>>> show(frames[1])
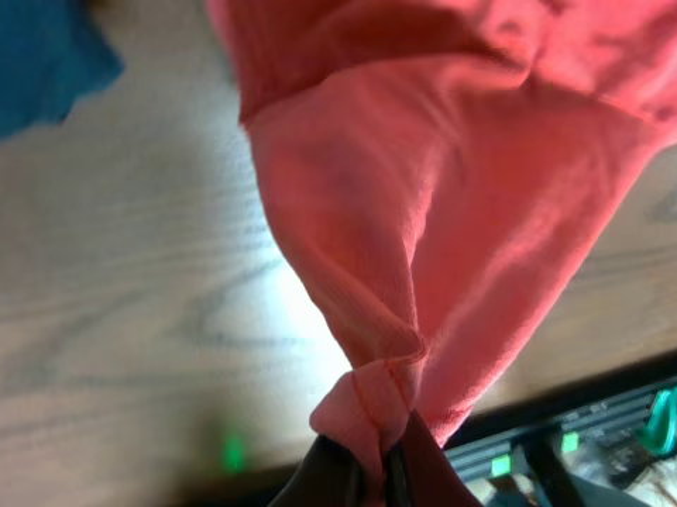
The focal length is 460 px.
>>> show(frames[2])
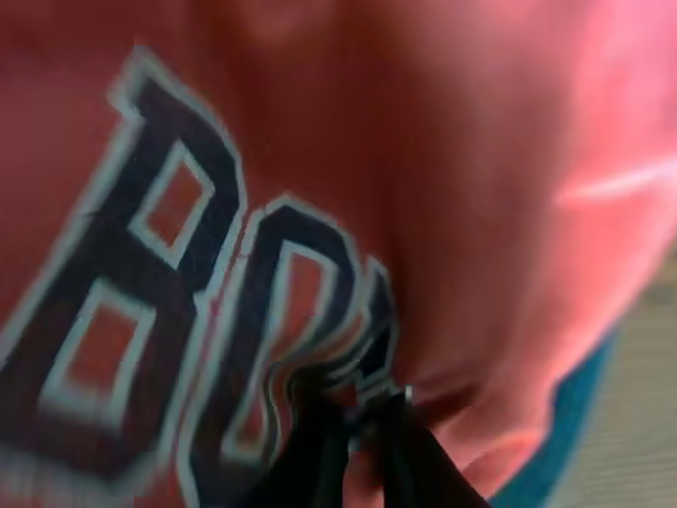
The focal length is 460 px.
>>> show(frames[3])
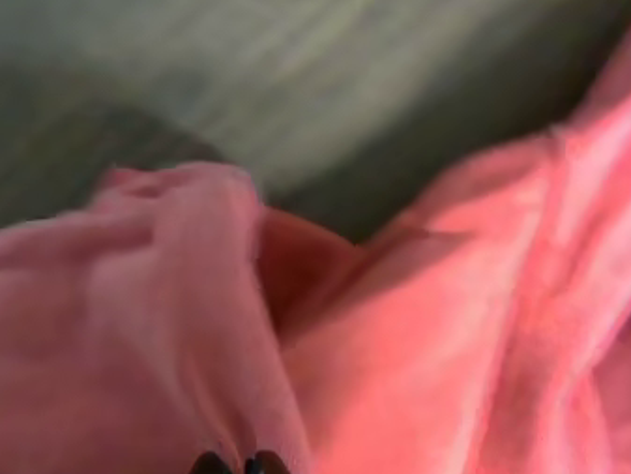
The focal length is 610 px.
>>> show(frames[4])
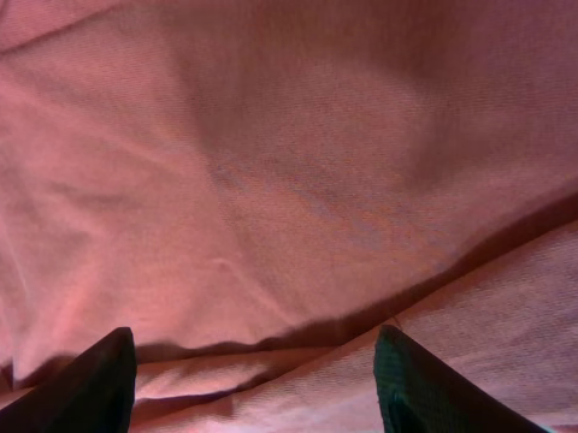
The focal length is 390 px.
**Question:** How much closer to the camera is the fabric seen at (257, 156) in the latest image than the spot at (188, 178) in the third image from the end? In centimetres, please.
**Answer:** 5.0

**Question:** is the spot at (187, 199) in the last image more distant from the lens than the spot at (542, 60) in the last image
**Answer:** Yes

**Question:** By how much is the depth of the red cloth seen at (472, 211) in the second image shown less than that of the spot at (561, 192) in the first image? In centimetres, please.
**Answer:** 6.9

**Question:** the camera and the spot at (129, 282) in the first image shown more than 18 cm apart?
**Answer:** Yes

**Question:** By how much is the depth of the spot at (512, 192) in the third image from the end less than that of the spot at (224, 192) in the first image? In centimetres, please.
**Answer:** 4.8

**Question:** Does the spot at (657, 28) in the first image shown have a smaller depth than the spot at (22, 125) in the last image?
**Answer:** No

